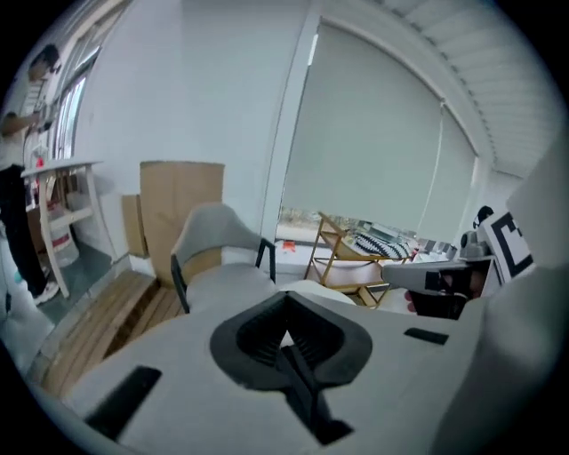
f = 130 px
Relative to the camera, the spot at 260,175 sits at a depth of seventy-six centimetres.
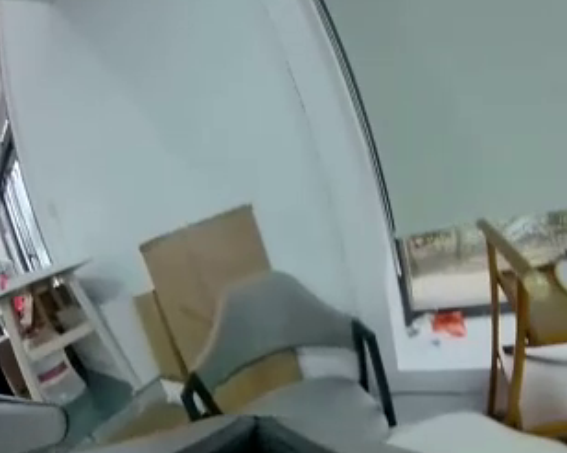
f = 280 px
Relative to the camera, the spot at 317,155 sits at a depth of eighty centimetres.
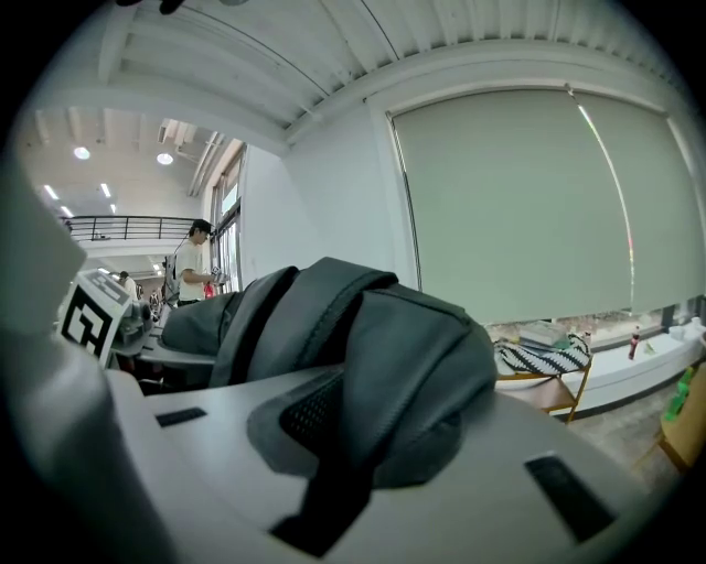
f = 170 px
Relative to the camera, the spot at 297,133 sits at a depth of one hundred thirty-six centimetres.
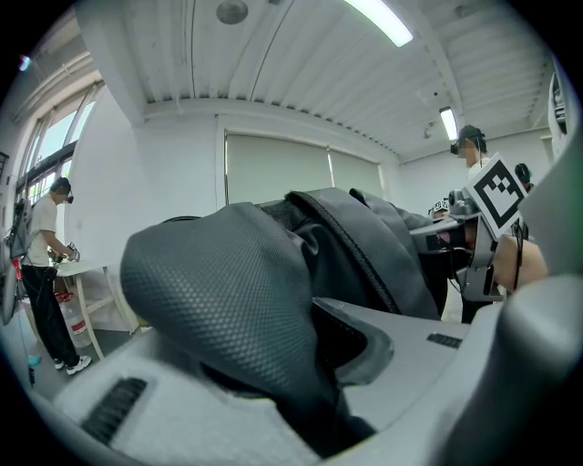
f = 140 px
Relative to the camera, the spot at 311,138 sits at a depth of one hundred ninety-four centimetres.
